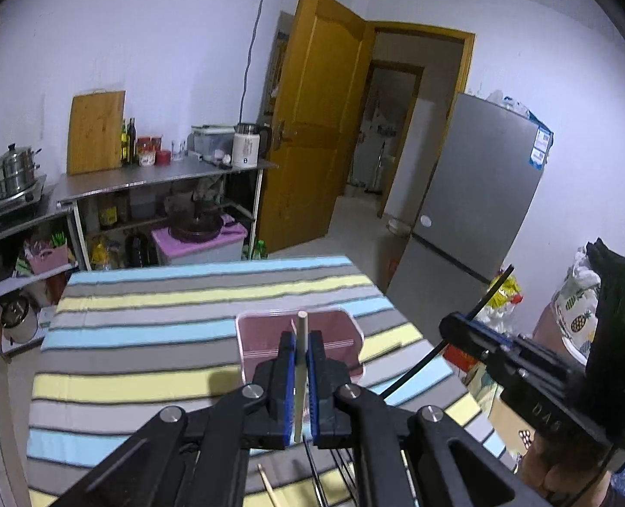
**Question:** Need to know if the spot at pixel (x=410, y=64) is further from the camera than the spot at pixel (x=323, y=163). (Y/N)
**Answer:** Y

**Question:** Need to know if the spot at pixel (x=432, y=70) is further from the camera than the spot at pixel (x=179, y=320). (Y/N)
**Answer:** Y

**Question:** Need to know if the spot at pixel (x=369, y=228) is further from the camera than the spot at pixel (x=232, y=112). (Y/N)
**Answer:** Y

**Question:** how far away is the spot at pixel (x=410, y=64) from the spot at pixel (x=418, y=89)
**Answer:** approximately 0.33 m

